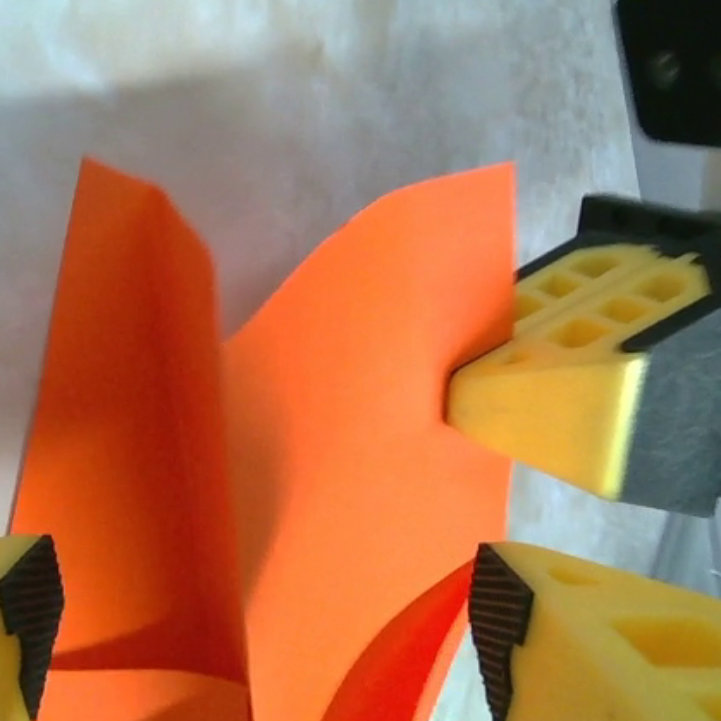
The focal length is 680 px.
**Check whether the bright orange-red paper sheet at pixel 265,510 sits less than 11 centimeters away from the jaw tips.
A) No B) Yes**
B) Yes

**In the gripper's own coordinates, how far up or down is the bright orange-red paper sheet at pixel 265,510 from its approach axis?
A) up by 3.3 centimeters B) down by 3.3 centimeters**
B) down by 3.3 centimeters

